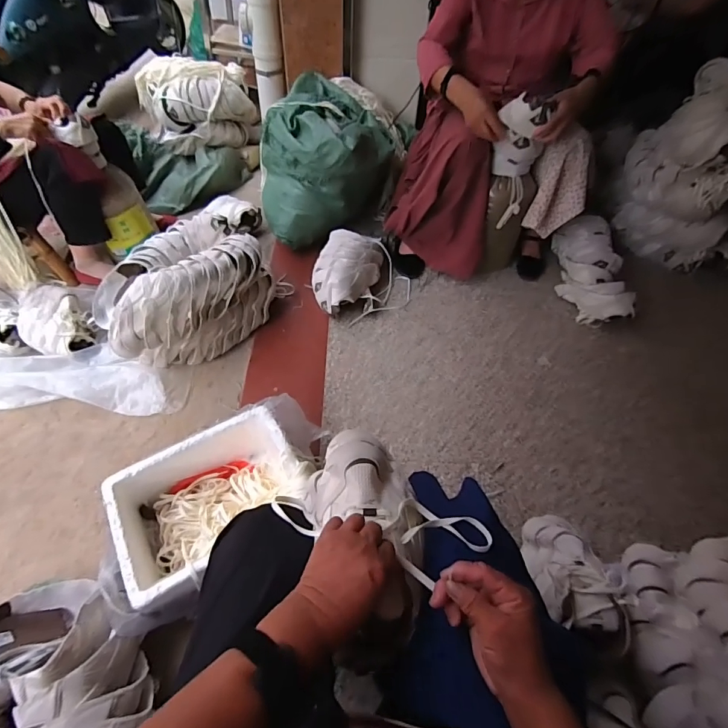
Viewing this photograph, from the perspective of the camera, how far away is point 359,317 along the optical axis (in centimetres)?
125.2

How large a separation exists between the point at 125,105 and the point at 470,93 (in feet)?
6.34

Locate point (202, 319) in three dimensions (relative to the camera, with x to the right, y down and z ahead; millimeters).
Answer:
(-416, -115, 1071)

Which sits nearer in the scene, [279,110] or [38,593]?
[38,593]

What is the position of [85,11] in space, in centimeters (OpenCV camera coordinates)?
(-130.0, -164.9, 193.1)

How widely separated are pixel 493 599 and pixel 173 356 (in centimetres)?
102.3

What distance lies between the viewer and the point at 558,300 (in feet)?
4.35

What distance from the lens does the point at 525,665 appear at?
13.74 inches

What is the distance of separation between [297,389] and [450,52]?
103.3 centimetres

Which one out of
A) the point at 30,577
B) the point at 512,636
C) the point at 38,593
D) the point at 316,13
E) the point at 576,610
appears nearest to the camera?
the point at 512,636

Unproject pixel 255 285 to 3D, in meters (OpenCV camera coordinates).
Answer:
(-0.310, -0.223, 1.183)

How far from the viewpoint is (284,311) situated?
1.26 m

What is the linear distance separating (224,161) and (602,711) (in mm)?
1969

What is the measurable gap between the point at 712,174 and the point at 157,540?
1729 mm

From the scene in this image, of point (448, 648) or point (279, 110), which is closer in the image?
point (448, 648)

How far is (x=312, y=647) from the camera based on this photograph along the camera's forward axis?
0.34 m

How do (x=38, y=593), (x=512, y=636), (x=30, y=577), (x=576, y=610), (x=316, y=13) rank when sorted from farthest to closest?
(x=316, y=13) → (x=30, y=577) → (x=38, y=593) → (x=576, y=610) → (x=512, y=636)

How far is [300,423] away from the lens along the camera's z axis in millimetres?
924

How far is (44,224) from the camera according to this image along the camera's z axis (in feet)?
4.28

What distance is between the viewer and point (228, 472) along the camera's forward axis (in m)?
0.92

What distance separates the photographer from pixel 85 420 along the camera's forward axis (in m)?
1.08

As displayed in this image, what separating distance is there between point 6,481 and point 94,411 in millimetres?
246

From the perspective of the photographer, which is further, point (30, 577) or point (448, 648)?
point (30, 577)
